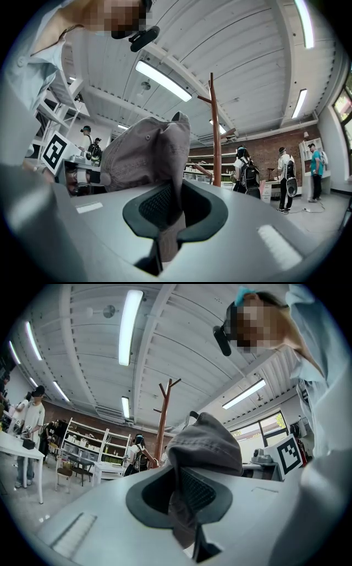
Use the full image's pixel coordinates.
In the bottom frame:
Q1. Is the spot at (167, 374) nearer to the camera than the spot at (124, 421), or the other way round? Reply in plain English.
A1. The spot at (167, 374) sits closer.

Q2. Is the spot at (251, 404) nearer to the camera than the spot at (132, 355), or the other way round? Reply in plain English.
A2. The spot at (132, 355) sits closer.

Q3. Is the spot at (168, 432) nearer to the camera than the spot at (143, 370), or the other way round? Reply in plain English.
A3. The spot at (143, 370) sits closer.

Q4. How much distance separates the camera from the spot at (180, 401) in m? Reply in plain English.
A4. I'd estimate 2.55 m.

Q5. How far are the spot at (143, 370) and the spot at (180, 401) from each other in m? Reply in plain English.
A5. Straight line: 1.38 m.

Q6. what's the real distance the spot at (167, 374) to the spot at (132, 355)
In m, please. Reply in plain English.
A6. The distance is about 0.86 m.

